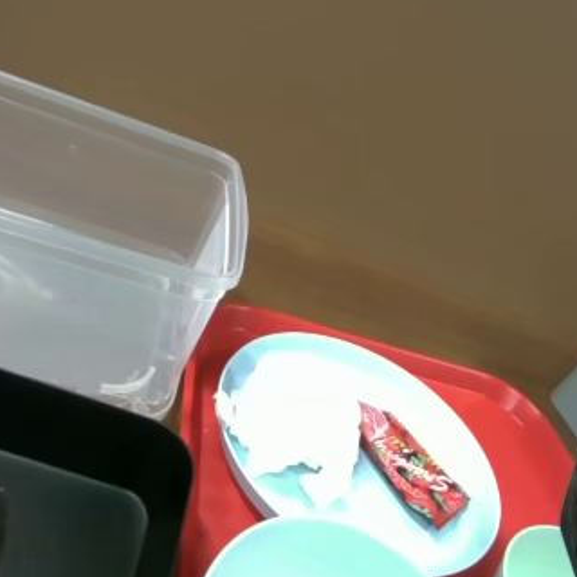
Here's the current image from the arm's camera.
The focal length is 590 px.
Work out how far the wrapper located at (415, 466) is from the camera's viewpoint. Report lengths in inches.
Roughly 14.4 inches.
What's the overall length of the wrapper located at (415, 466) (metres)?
0.081 metres or so.
